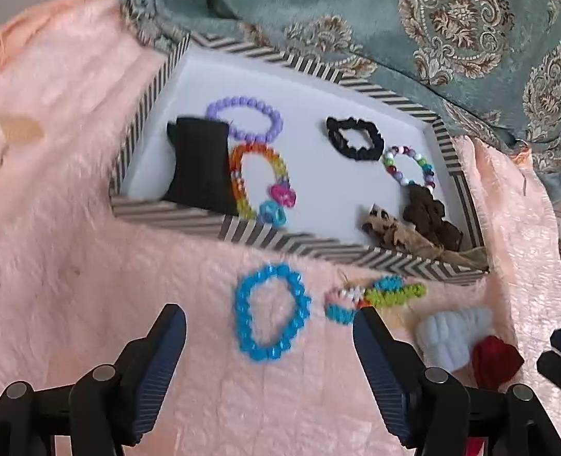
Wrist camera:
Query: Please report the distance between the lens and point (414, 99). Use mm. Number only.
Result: 419
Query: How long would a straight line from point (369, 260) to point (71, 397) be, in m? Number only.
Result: 0.218
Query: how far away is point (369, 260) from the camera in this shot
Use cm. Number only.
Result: 23.9
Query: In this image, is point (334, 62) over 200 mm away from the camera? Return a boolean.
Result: True
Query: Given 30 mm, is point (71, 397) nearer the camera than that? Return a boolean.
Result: False
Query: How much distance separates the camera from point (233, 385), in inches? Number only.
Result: 7.0
